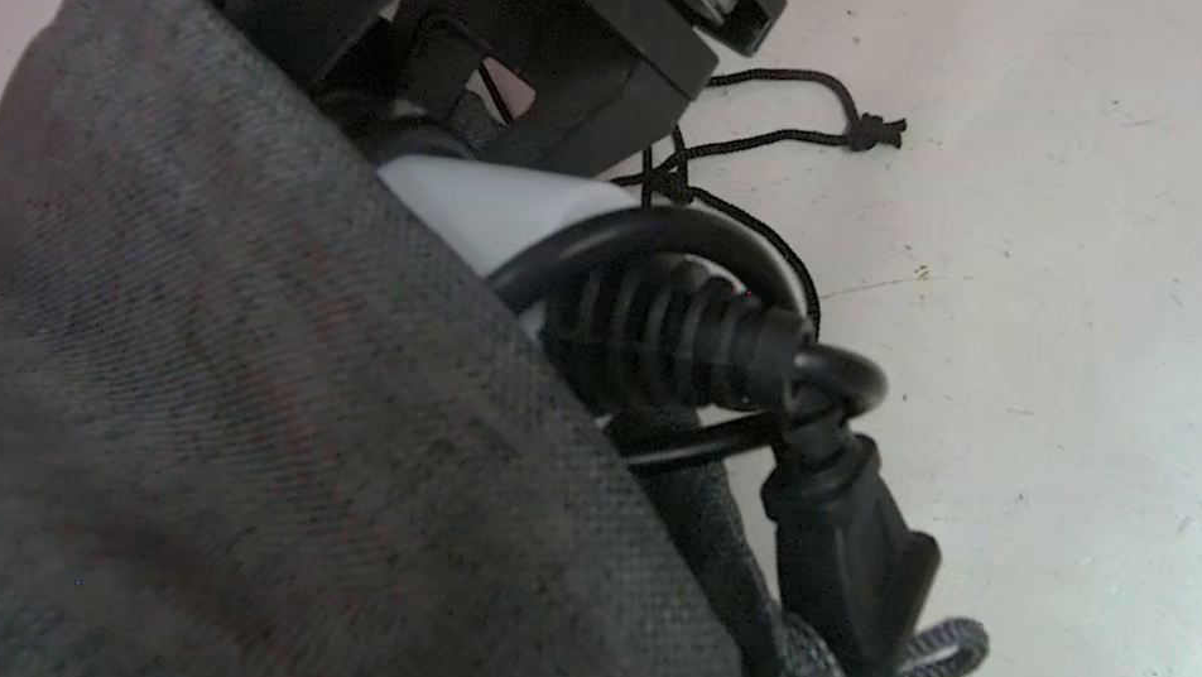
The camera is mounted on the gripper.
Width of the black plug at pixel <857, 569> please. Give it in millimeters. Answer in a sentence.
A gripper closing on the black plug at pixel <857, 569> needs an opening of about 18 mm.

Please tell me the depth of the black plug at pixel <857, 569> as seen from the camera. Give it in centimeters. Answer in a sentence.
From the lens, the black plug at pixel <857, 569> is about 10.3 cm away.

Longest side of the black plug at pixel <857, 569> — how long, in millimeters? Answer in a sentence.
Taking its longest dimension, the black plug at pixel <857, 569> measures about 31 mm.

